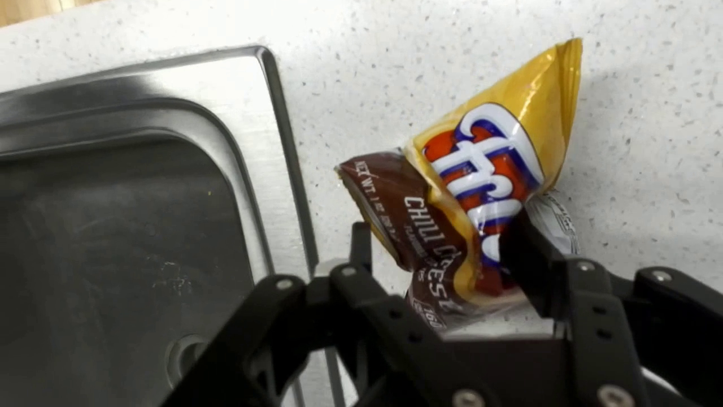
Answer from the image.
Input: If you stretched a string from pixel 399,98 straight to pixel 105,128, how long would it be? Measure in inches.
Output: 8 in
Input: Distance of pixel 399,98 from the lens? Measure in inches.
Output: 8 in
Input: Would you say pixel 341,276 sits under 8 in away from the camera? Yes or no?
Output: yes
